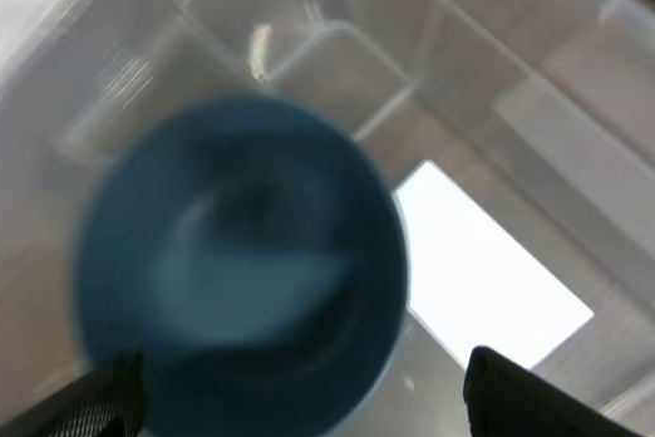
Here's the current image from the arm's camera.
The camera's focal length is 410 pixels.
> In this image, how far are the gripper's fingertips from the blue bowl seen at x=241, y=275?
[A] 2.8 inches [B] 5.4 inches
B
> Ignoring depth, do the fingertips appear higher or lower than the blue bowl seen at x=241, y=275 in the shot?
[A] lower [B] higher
A
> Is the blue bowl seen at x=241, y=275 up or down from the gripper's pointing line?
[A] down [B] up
A
